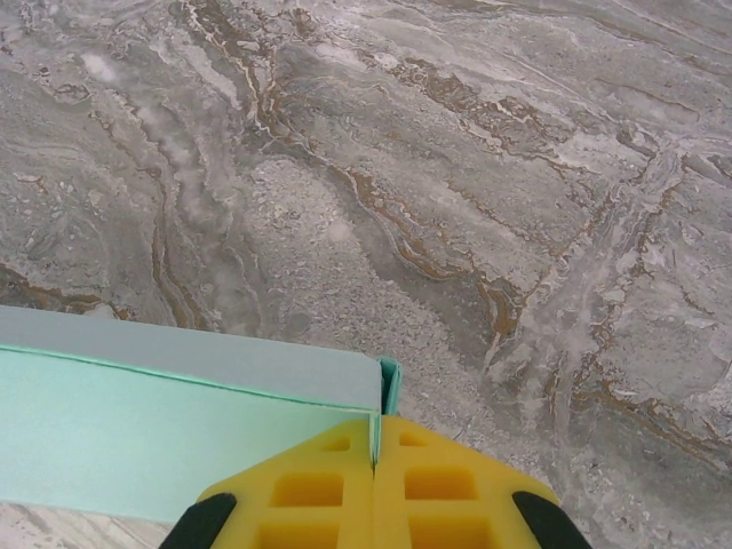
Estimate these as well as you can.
**If I'm looking through this camera, how far away is the box located at column 172, row 423?
(A) 350 mm
(B) 180 mm
(C) 48 mm
(D) 93 mm**
(D)

**Let me know the depth of pixel column 658, row 56.
(A) 196 mm
(B) 306 mm**
(B)

**In this picture, how far from the camera is pixel column 450, row 268?
(A) 338 mm
(B) 234 mm
(C) 708 mm
(D) 489 mm**
(B)

**What's the range from the camera to pixel column 714, row 206?
(A) 27 mm
(B) 57 mm
(C) 121 mm
(D) 254 mm**
(D)

**distance from the box located at column 172, row 423 to pixel column 658, row 56?
(A) 735 mm
(B) 371 mm**
(B)

